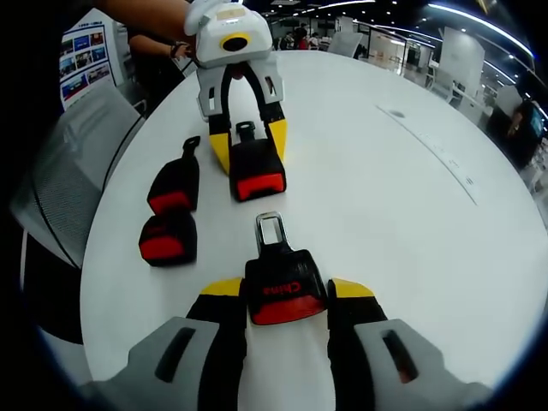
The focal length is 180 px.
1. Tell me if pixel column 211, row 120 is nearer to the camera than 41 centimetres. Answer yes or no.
Yes.
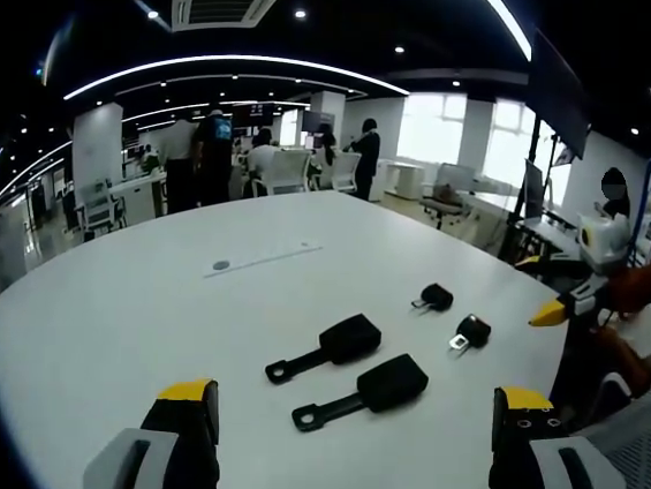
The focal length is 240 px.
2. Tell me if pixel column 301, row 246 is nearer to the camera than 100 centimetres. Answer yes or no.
Yes.
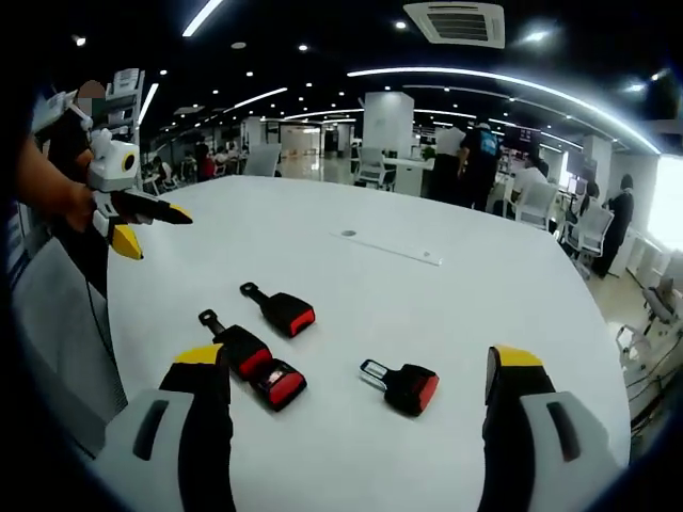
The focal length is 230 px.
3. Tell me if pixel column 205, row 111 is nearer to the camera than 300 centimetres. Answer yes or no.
No.
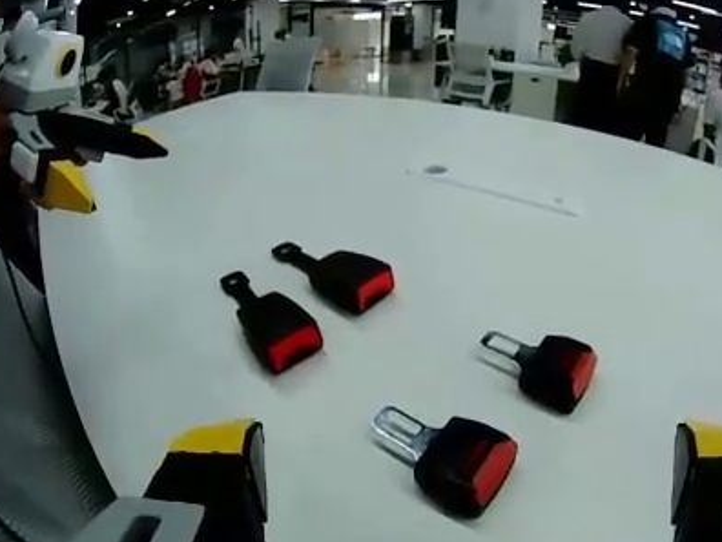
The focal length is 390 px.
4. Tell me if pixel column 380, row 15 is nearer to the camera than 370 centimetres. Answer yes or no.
No.
